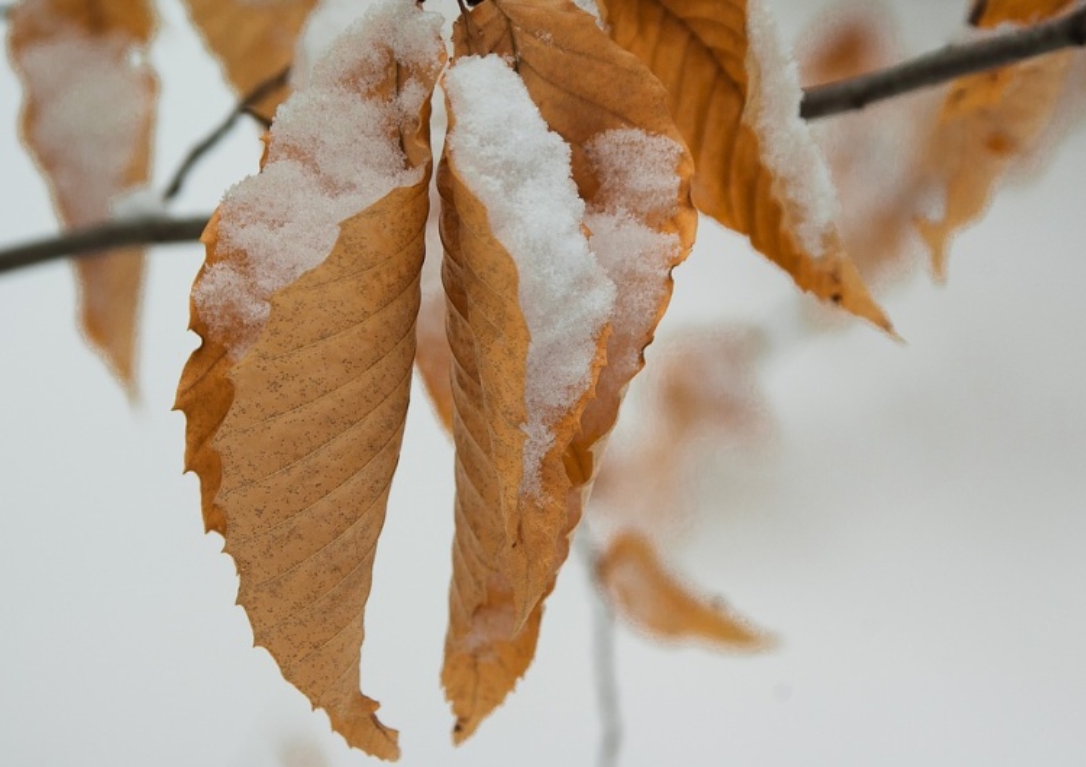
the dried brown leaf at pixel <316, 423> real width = 0.031 m
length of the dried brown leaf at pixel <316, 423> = 0.094 m
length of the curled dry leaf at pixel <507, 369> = 0.089 m
